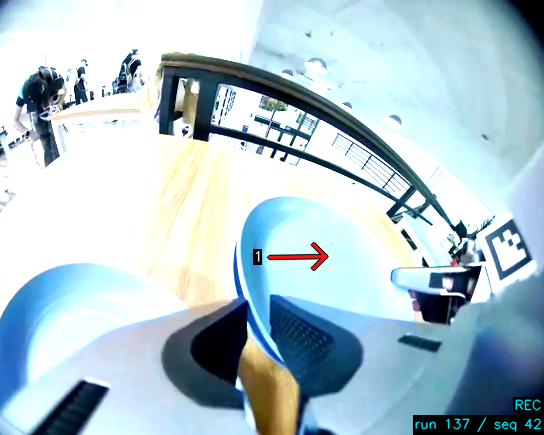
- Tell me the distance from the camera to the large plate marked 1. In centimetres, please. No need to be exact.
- That's 20 cm.
